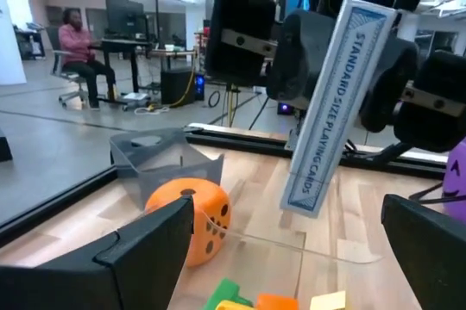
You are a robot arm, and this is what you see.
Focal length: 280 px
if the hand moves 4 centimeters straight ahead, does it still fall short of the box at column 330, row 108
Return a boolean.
false
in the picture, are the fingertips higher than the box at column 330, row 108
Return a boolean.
False.
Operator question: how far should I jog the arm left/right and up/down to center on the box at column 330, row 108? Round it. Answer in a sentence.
Slide 2 centimeters to the right and 4 centimeters up.
